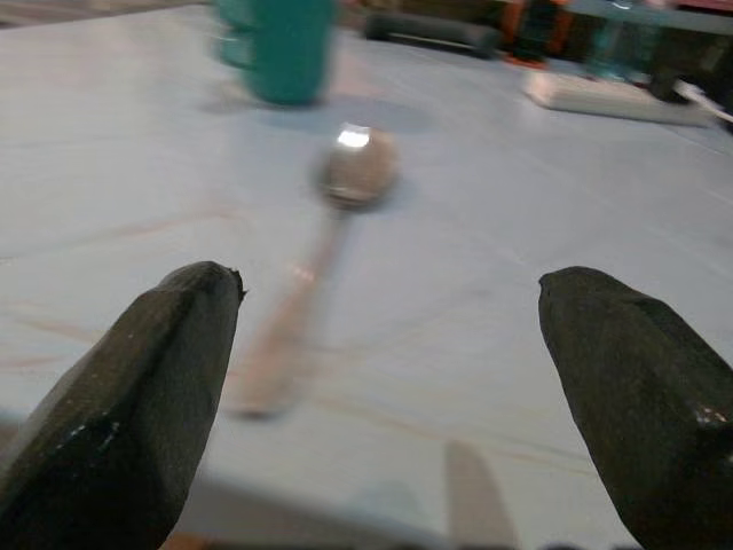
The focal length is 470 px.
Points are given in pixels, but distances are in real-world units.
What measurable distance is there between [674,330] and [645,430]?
16mm

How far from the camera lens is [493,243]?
0.250 metres

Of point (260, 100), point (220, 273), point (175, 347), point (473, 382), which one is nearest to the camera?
point (175, 347)

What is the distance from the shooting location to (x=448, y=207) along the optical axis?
275 mm

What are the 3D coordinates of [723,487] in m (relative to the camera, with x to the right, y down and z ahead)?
(0.043, 0.027, 0.055)

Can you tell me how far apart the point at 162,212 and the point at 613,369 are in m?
0.210

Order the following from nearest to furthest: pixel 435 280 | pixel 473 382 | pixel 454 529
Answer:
1. pixel 454 529
2. pixel 473 382
3. pixel 435 280

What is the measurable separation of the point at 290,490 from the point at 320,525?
0.012 meters

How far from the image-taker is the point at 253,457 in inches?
5.17

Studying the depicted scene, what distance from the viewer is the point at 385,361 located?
0.167 m

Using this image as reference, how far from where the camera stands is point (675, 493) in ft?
0.199

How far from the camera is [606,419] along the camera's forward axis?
7.5cm

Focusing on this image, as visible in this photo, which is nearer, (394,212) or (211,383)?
(211,383)

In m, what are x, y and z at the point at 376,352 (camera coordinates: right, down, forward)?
(0.004, 0.032, 0.170)

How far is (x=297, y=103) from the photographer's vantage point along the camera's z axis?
1.217 ft

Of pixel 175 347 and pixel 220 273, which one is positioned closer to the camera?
pixel 175 347

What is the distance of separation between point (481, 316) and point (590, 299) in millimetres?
113

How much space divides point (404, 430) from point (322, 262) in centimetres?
9.0

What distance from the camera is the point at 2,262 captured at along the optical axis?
0.179 meters

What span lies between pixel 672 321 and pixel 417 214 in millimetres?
193

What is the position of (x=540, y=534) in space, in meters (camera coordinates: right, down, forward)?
(0.048, 0.074, 0.125)

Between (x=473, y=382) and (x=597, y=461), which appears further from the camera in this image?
(x=473, y=382)

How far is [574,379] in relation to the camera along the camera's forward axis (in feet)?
0.283
